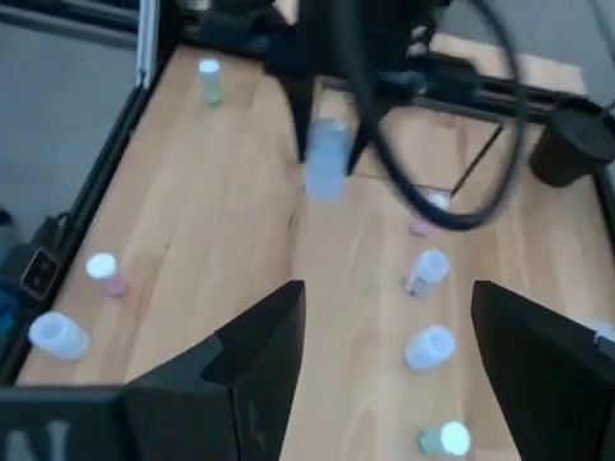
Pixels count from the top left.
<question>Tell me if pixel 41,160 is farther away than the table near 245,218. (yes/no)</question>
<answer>Yes</answer>
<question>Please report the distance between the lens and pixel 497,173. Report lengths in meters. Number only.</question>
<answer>0.638</answer>
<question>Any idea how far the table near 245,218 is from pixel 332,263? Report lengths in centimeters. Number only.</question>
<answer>13.8</answer>
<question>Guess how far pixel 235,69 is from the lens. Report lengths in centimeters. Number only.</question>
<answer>67.9</answer>
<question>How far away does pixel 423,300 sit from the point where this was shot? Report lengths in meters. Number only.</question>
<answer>0.469</answer>
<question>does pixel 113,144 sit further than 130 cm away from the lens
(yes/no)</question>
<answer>No</answer>
